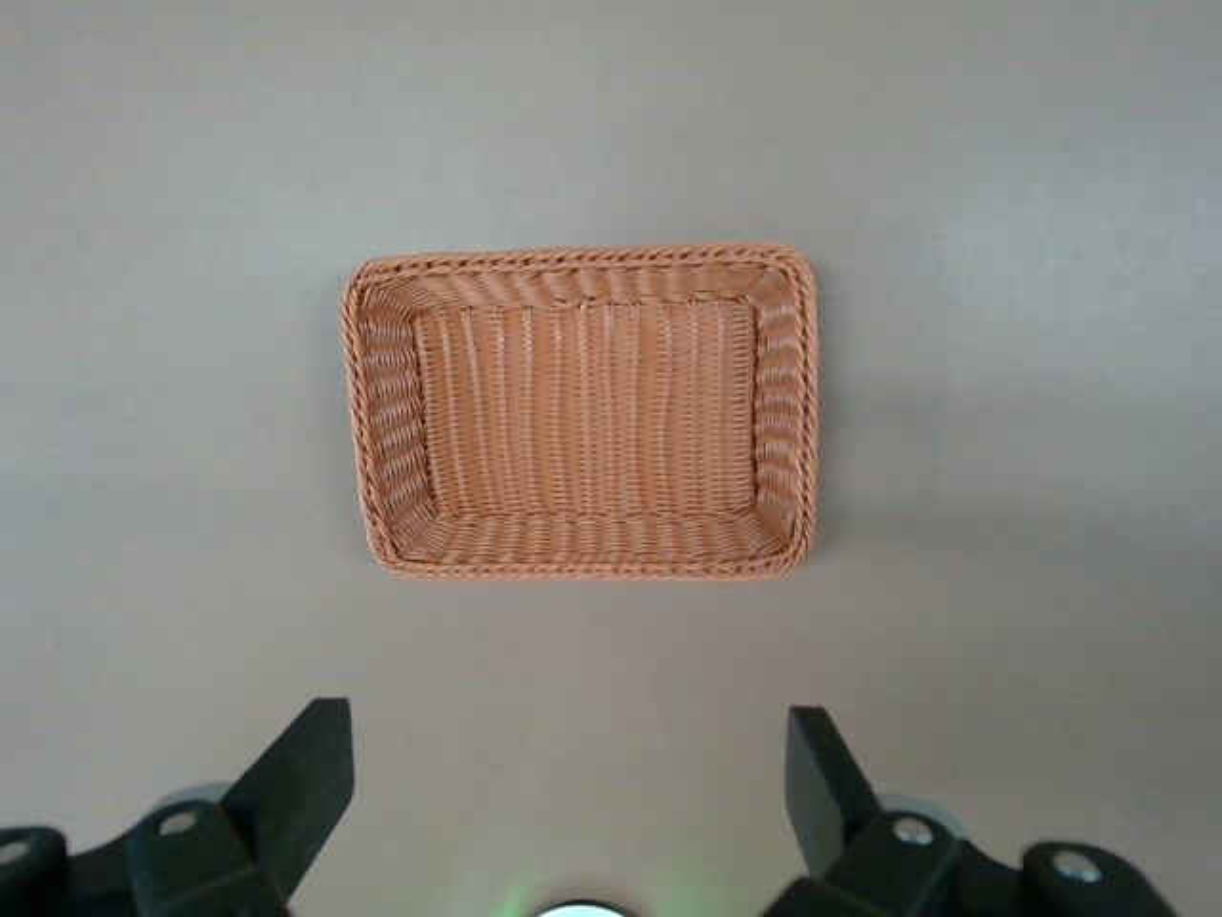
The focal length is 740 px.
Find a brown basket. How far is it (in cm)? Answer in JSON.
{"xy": [575, 411], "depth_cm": 60.3}
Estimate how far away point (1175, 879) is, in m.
0.650
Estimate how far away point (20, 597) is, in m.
0.672
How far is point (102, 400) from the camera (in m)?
0.630
